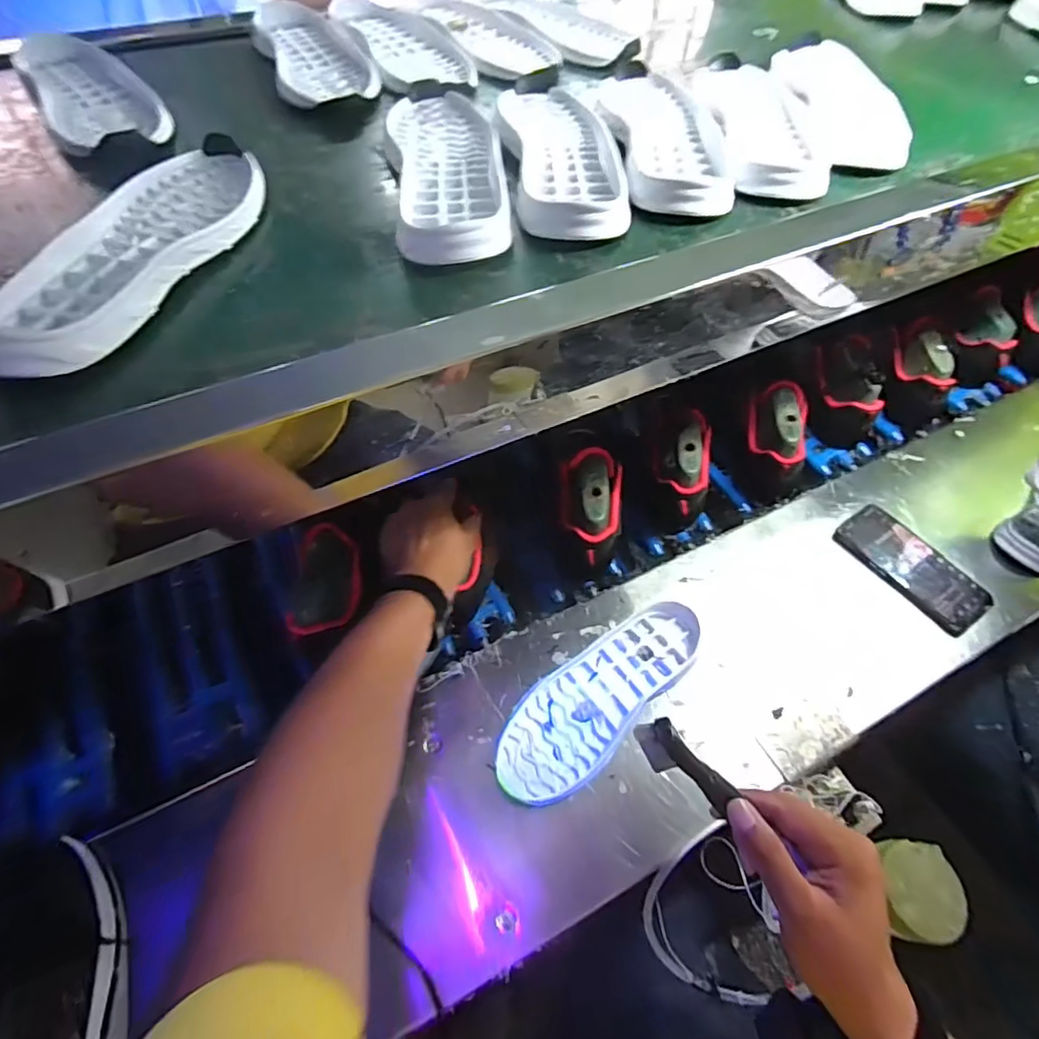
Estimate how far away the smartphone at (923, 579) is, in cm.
64.2
